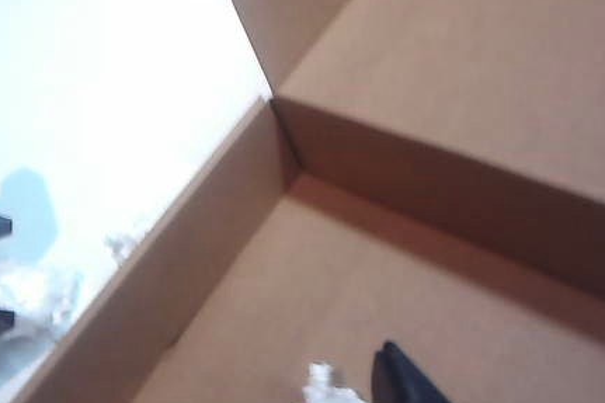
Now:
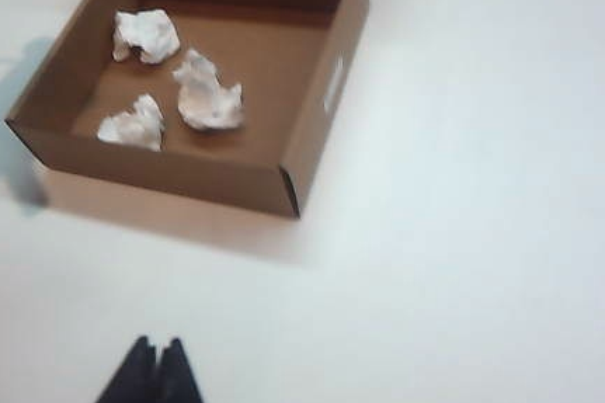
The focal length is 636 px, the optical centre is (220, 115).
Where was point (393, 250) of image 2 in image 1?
out of view
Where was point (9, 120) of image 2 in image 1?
out of view
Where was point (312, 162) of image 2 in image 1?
out of view
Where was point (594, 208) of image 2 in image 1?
out of view
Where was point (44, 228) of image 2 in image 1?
out of view
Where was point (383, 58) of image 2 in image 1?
out of view
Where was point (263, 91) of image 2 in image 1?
out of view
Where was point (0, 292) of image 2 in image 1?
out of view
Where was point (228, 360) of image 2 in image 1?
out of view
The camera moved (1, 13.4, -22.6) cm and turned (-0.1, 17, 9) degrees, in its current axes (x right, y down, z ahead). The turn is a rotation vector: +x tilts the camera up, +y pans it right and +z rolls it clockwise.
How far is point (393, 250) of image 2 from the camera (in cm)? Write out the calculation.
Same point in image 1: out of view, so can't triangulate
Depth ≈ 37.7 cm
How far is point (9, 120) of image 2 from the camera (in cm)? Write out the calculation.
Same point in image 1: out of view, so can't triangulate
Depth ≈ 43.5 cm
